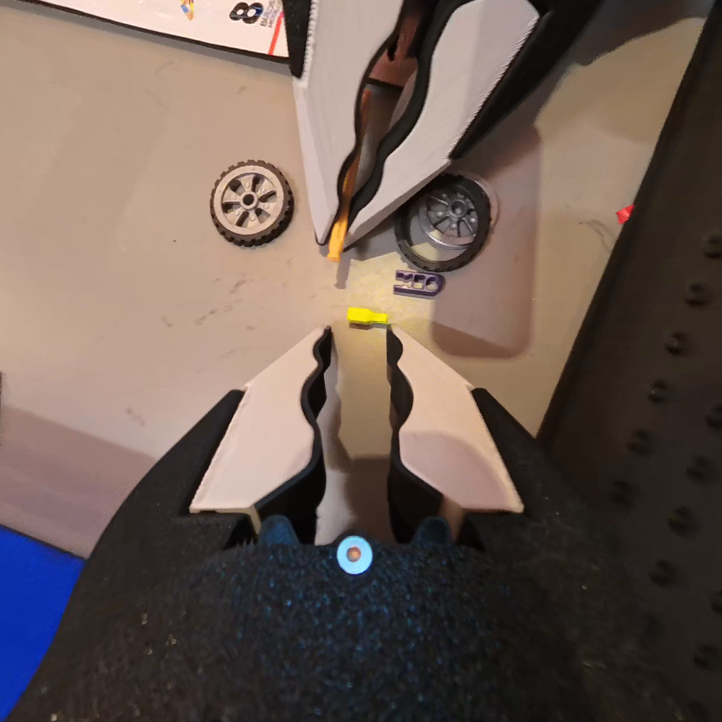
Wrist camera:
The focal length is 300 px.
Q: depth of the point at (269, 451)
A) 139mm
B) 263mm
C) 74mm
D) 39mm
A: C
Q: What's the camera depth reading for the point at (209, 492)?
A) 65mm
B) 141mm
A: A
Q: Where along the depth axis is the point at (716, 268), counting from the camera?
A) 126mm
B) 250mm
A: A
Q: Of the two, the point at (669, 82) and the point at (222, 560), which one is farther back?
A) the point at (669, 82)
B) the point at (222, 560)
A: A
Q: Does the point at (598, 378) sit beyond the 67mm mark from the camera?
A) Yes
B) No
A: A
Q: Depth reading at the point at (524, 268)?
A) 38mm
B) 152mm
C) 76mm
D) 19mm
A: B
Q: Measure the point at (222, 560) to the point at (269, 451), straight line.
A) 26mm
B) 46mm
A: A
